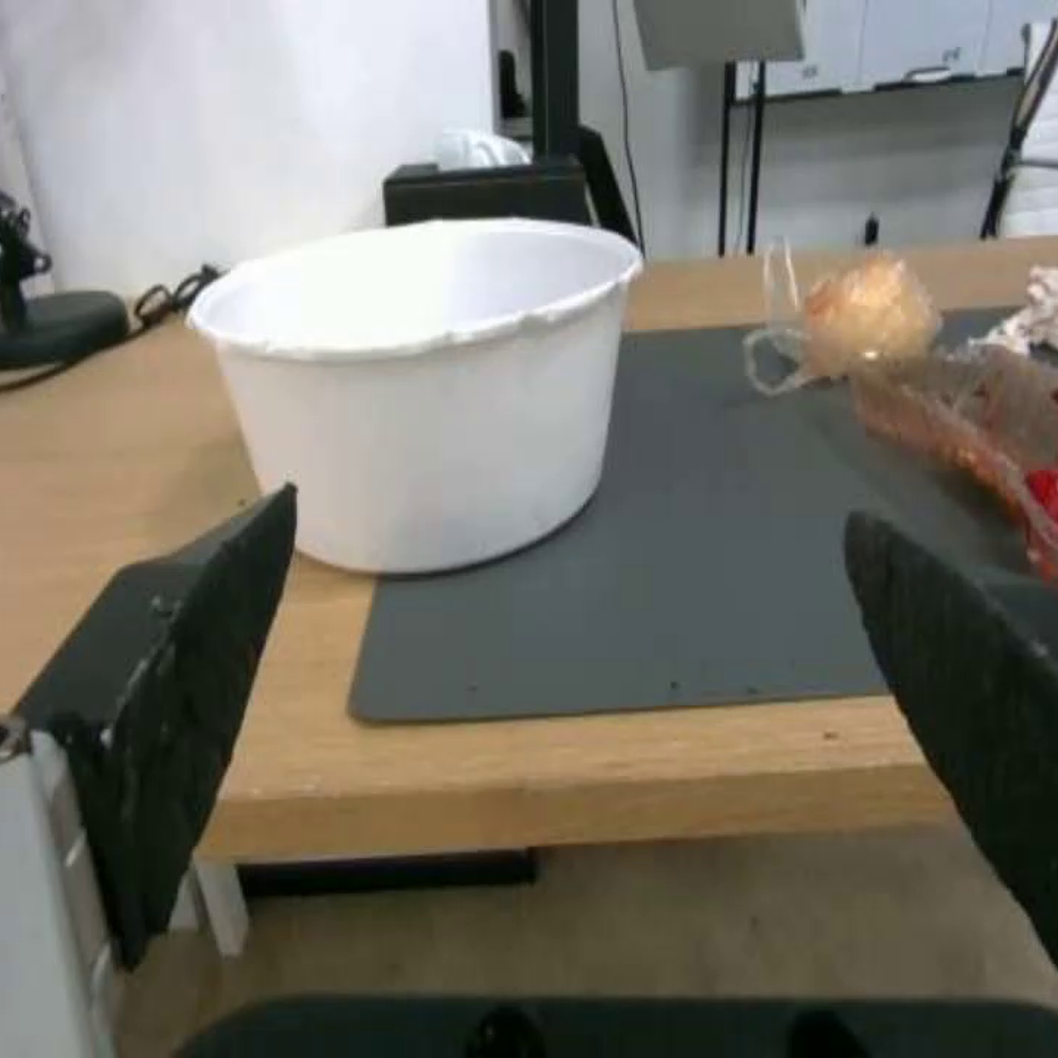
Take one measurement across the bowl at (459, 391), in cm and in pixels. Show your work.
Physical span ≈ 17.7 cm
Endpoints: (240, 425), (616, 368)
Apparent span = √((616 − 240)² + (425 − 368)²) = 380 px
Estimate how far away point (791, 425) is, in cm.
44.2
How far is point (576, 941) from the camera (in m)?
1.136
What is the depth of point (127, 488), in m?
0.436
